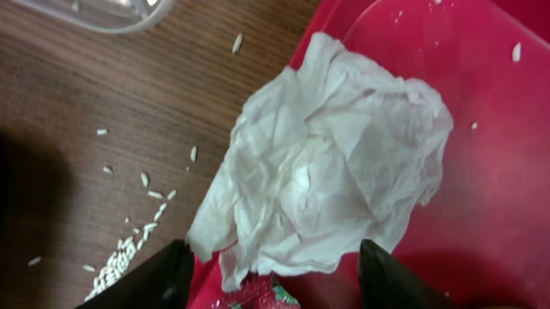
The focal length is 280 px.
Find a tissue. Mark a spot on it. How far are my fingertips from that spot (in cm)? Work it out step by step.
Where the fingertips would meet: at (272, 253), depth: about 9.5 cm
Tissue: at (331, 168), depth: about 10.5 cm
Ahead = object depth - fingertip depth = 10.5 - 9.5 = 1.0 cm
Right of the fingertips: about 2.2 cm
Down from the fingertips: about -2.9 cm
Straight-line distance = sqrt(ahead^2 + right^2 + down^2) = sqrt(1.0^2 + 2.2^2 + (-2.9)^2) = 3.8 cm
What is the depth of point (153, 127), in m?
0.11
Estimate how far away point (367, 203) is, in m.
0.11
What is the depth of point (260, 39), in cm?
10.5
